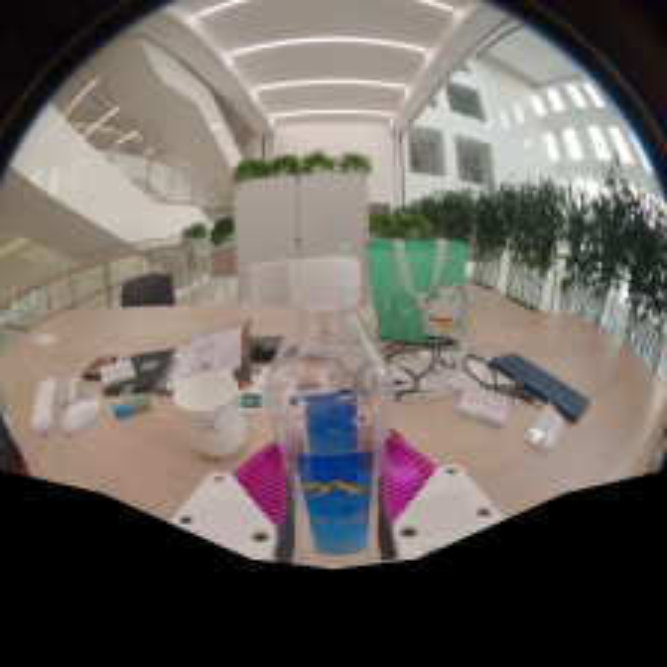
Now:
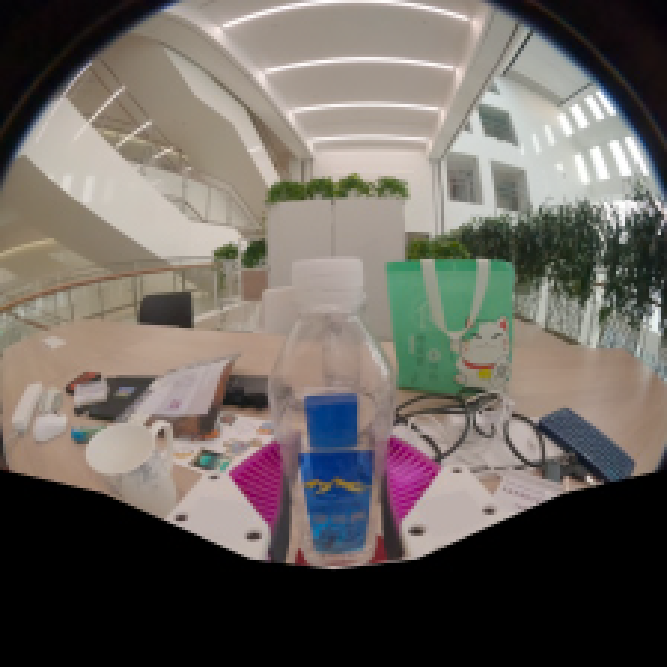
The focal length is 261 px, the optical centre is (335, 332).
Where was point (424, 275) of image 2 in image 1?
[396, 253]
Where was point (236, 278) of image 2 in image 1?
[204, 256]
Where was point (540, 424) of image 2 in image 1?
[492, 362]
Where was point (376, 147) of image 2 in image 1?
[338, 121]
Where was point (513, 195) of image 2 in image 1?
[477, 168]
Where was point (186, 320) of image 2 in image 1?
[168, 299]
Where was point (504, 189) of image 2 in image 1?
[468, 162]
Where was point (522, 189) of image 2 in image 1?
[486, 162]
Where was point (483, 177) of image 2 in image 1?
[446, 150]
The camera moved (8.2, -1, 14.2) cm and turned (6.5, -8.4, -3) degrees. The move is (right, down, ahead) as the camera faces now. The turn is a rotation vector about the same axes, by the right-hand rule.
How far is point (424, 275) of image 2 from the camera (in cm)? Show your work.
Match in image 1: (396, 253)
Lens distortion: small
Without the rotation = (396, 253) rotated by (-6.5, 8.4, 3) degrees = (439, 286)
Shift in x = 439 - 424 = 15 px
Pixels from centre = 439 - 335 = 104 px
Depth = (focal length × move right - pixels from centre × move ahead) / shift = (261 × 8.2 - 104 × 14.2) / 15 = (2140.2 - 1476.8) / 15 = 663.4 / 15 = 44.2 cm
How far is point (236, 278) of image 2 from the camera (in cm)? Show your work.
Match in image 1: (204, 256)
Lens distortion: too large to triangulate
Estimated depth ≈ 321.8 cm
